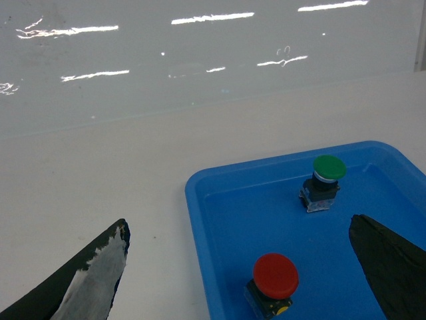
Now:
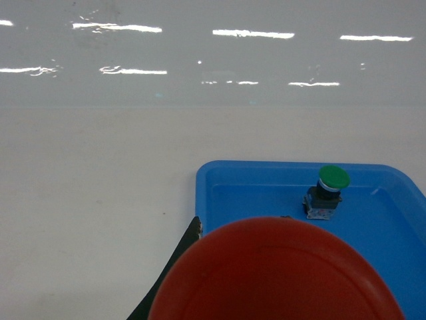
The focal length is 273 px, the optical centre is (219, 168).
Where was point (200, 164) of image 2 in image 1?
[187, 176]
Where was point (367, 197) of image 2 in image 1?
[360, 176]
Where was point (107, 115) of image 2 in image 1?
[74, 136]
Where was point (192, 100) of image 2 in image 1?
[162, 103]
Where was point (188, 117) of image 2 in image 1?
[162, 123]
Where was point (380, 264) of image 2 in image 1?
hidden
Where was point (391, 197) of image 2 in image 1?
[382, 171]
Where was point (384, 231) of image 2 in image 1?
[383, 209]
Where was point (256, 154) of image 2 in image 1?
[241, 151]
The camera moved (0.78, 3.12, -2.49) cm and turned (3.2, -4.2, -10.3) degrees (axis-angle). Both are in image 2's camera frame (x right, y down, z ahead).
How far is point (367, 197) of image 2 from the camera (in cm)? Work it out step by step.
In image 1: (360, 176)
Lens distortion: small
Corrected for the turn = (360, 176) rotated by (-3.2, 4.2, 10.3) degrees = (382, 220)
Parallax in y = 220 − 197 = 23 px
Pixels from centre = 220 − 168 = 52 px
Depth = (focal length × move down − pixels from centre × move ahead) / parallax = (273 × 3.12 − 52 × (-2.49)) / 23 = (851.76 − (-129.48)) / 23 = 981.24 / 23 = 42.7 cm
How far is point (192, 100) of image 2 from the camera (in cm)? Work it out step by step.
In image 1: (162, 103)
Lens distortion: small
Corrected for the turn = (162, 103) rotated by (-3.2, 4.2, 10.3) degrees = (194, 112)
Parallax in y = 112 − 100 = 12 px
Pixels from centre = 112 − 168 = -56 px
Depth = (focal length × move down − pixels from centre × move ahead) / parallax = (273 × 3.12 − (-56) × (-2.49)) / 12 = (851.76 − 139.44) / 12 = 712.32 / 12 = 59.4 cm
